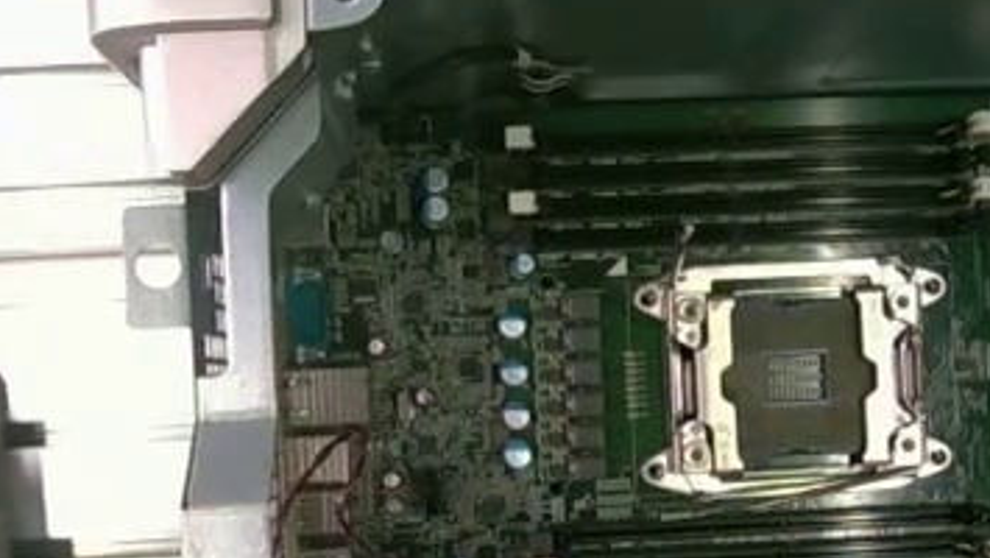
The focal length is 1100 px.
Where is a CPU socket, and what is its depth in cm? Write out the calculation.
Location: (796, 355)
Edge pixels: (671, 384), (922, 372)
Size in pixels = sqrt((922 - 671)^2 + (384 - 372)^2) = 251 px
True size: about 8.2 cm
Depth = focal length * true size / size in pixels = 1100 * 8.2 / 251 = 35.9 cm
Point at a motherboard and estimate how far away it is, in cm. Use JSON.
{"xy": [745, 458], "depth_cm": 35.6}
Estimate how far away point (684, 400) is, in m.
0.354
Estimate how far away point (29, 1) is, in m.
0.366
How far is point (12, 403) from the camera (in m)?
0.370
